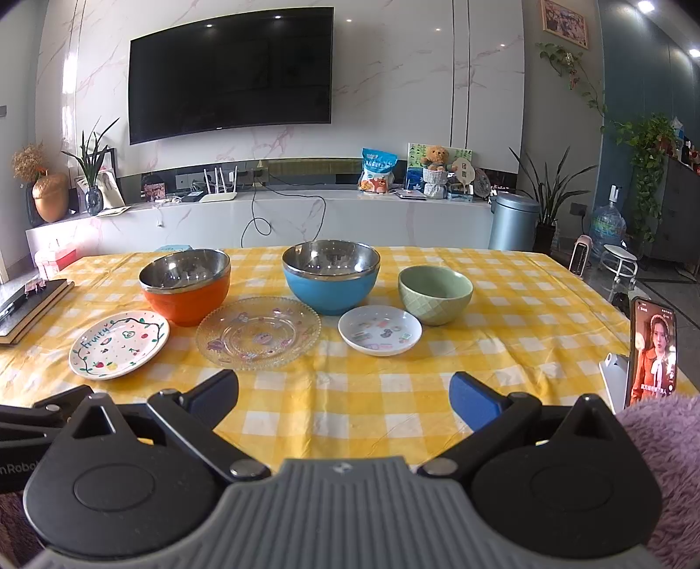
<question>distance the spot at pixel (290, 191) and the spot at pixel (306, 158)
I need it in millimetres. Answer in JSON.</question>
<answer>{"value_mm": 223}</answer>
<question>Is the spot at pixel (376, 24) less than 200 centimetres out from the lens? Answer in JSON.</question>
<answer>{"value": true}</answer>
